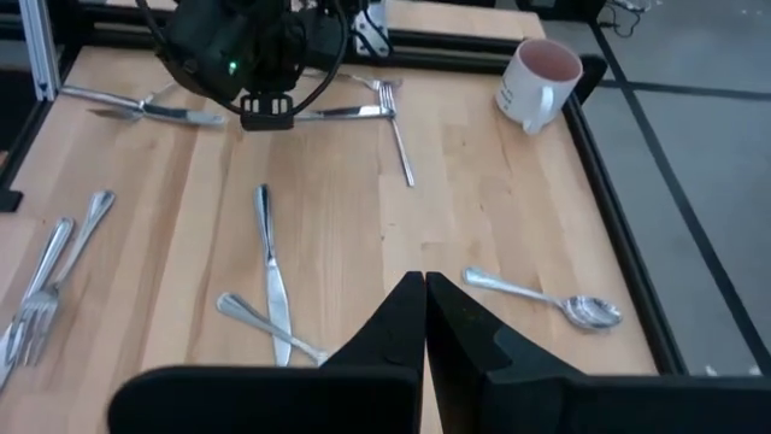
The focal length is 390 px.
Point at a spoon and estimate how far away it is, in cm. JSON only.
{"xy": [590, 312], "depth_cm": 43.0}
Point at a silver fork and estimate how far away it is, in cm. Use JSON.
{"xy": [41, 305], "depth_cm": 36.7}
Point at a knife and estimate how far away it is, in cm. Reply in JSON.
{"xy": [274, 282], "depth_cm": 41.8}
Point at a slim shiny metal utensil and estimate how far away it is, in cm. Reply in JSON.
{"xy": [234, 306], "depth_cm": 39.9}
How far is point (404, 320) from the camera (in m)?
0.075
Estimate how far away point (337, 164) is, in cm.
50.9
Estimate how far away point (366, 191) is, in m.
0.495
